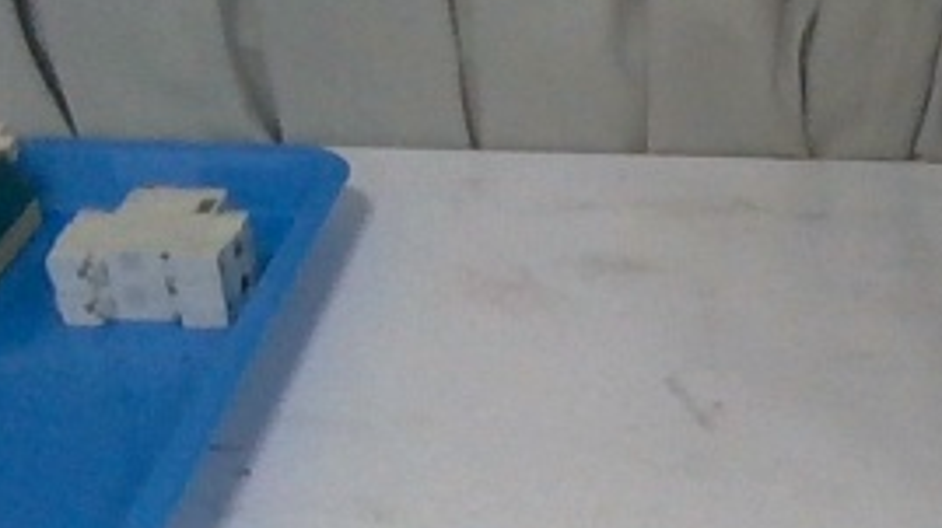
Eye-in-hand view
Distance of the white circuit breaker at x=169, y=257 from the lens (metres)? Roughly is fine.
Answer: approx. 0.61 m
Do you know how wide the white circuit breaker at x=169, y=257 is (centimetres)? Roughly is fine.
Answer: approx. 9 cm
